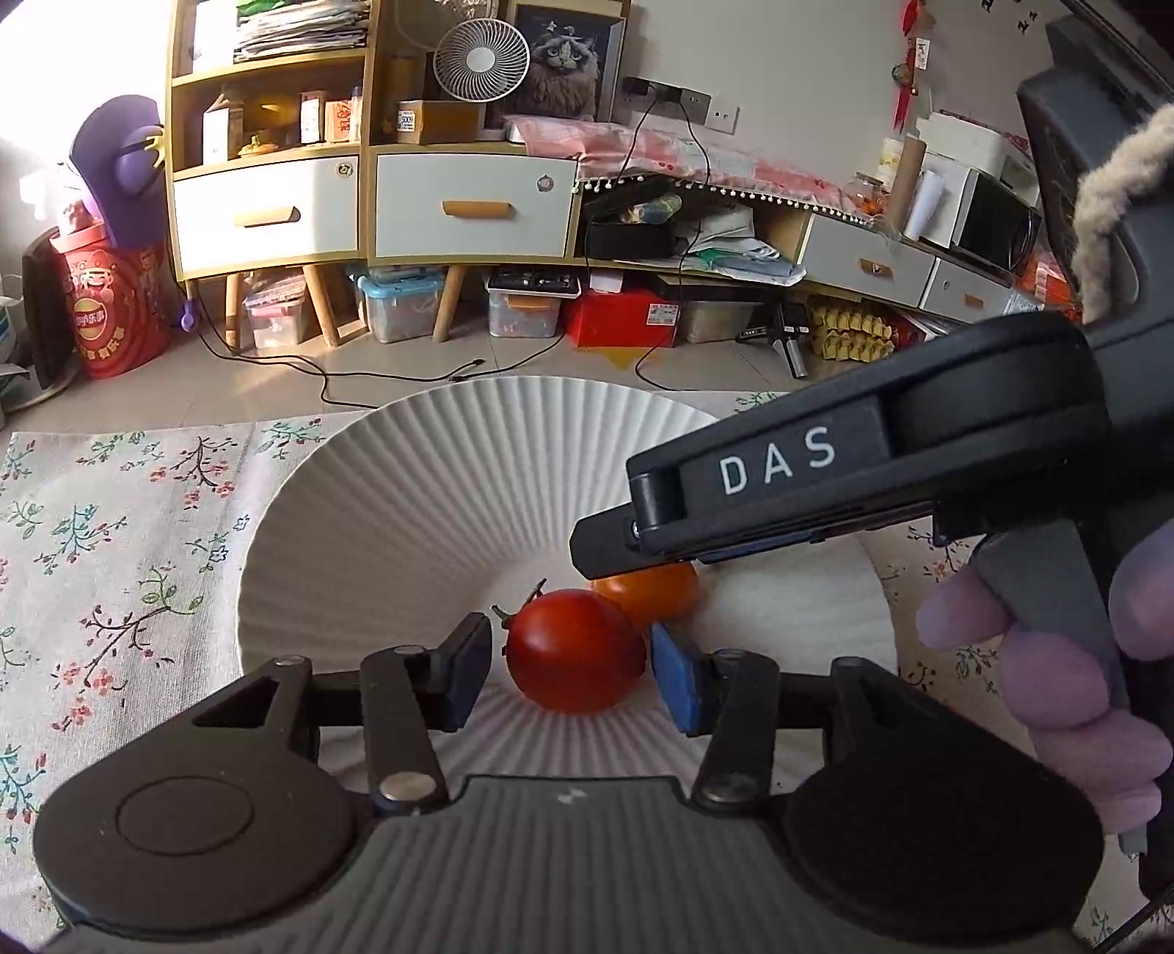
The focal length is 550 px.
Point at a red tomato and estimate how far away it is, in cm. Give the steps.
Position in the image: (572, 650)
Opposite edges: (531, 600), (614, 704)
Apparent size = √((614 − 531)² + (704 − 600)²) = 133 px
Actual size ≈ 3.8 cm
Depth = focal length × actual size ÷ apparent size = 550 × 3.8 ÷ 133 = 15.7 cm
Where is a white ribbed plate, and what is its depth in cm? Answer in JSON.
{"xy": [446, 501], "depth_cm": 20.3}
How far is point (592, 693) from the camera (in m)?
0.144
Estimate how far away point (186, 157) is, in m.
0.658
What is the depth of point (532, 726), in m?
0.152
